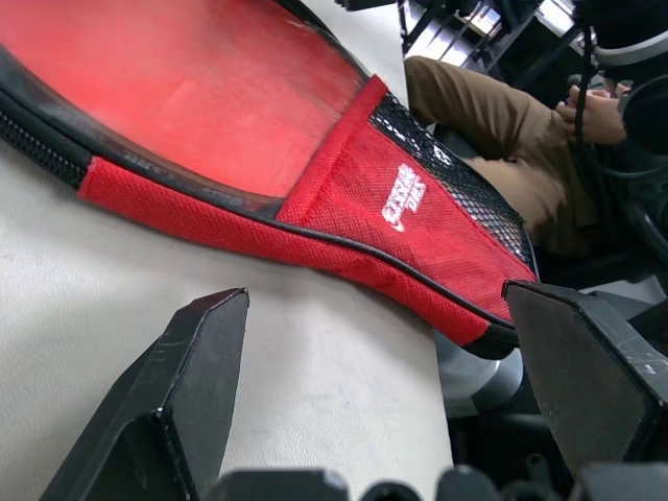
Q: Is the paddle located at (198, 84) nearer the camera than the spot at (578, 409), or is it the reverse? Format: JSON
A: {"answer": "spot at (578, 409)"}
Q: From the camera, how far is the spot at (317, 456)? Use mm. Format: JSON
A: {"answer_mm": 127}
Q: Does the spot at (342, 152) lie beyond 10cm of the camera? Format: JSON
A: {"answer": true}
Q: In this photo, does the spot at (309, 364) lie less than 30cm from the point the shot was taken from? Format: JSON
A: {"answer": true}
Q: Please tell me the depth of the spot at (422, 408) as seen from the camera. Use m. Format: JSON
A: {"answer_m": 0.16}
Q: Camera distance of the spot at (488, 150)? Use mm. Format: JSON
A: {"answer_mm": 1010}
